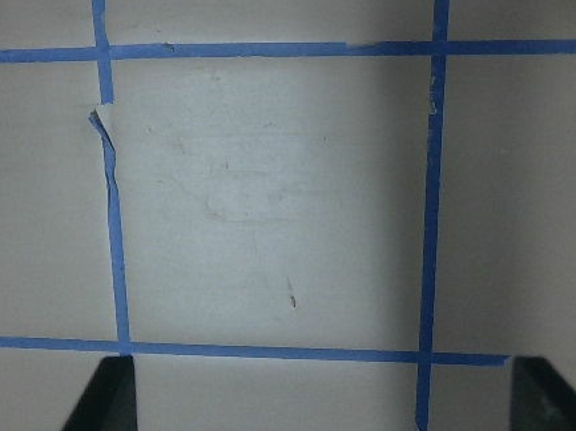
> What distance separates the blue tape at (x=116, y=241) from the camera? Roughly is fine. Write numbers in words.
four hundred eighty-one millimetres
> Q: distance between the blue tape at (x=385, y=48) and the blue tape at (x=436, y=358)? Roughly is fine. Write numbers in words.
two hundred forty-two millimetres
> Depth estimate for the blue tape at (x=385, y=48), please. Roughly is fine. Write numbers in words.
four hundred twenty-nine millimetres
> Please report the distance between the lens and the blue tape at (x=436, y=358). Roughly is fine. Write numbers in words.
four hundred seventy-eight millimetres
